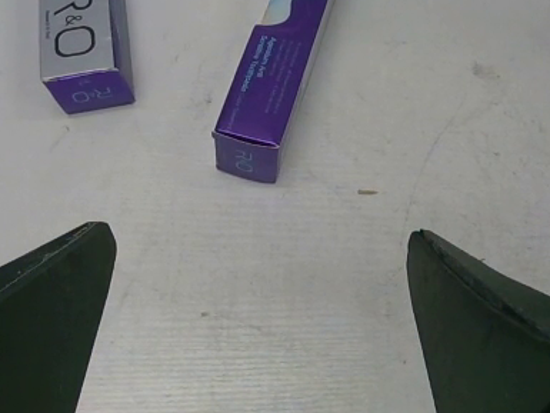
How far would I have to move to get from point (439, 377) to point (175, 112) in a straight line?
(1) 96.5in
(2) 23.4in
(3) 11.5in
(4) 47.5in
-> 3
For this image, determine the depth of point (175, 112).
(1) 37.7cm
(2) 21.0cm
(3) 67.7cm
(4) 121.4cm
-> 1
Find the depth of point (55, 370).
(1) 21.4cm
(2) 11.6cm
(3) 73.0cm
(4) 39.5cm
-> 2
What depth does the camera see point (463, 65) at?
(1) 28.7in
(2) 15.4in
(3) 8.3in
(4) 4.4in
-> 2
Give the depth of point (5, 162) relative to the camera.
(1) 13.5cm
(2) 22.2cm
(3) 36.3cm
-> 3
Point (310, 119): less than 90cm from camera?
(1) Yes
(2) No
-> 1
